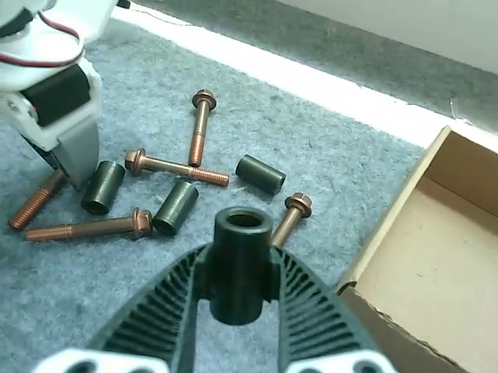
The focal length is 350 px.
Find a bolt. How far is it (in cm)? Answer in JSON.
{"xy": [289, 217], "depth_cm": 24.1}
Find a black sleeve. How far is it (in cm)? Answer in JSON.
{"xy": [241, 264], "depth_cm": 10.7}
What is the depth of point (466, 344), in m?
0.21
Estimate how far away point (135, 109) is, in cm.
30.0
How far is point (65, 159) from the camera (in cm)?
21.0
